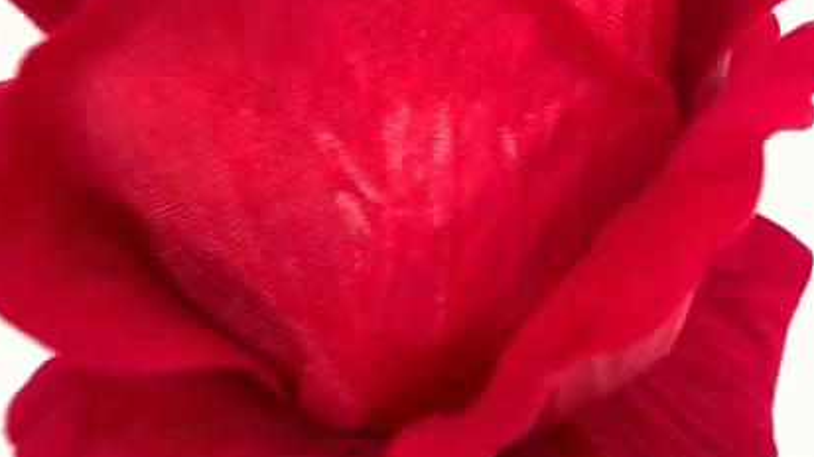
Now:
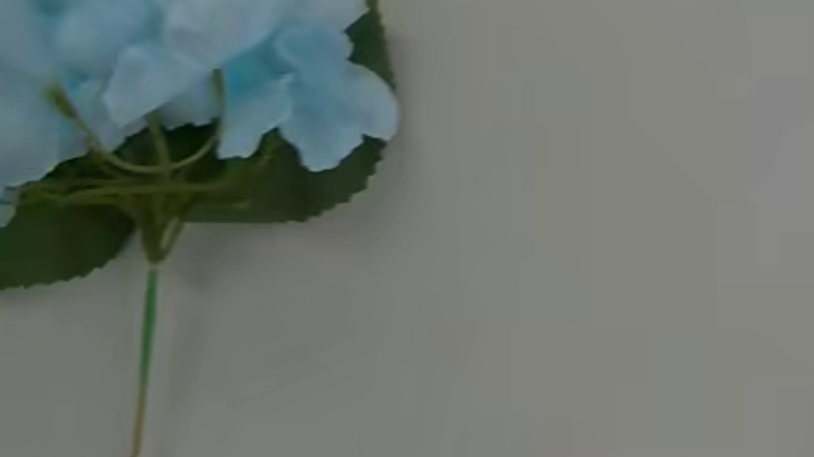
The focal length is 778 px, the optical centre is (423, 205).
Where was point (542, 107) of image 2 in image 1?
out of view
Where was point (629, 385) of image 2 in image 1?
out of view
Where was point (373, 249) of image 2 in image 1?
out of view
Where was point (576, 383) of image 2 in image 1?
out of view
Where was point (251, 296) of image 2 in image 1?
out of view
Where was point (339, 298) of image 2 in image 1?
out of view
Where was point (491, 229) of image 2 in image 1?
out of view
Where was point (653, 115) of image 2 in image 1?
out of view
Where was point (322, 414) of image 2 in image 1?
out of view
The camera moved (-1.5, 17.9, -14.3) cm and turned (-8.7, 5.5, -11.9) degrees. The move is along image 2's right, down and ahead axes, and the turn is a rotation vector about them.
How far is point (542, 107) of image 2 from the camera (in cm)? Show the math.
In image 1: out of view, so can't triangulate
Estimated depth ≈ 28.5 cm
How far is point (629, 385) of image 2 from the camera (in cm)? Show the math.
In image 1: out of view, so can't triangulate
Estimated depth ≈ 30.5 cm
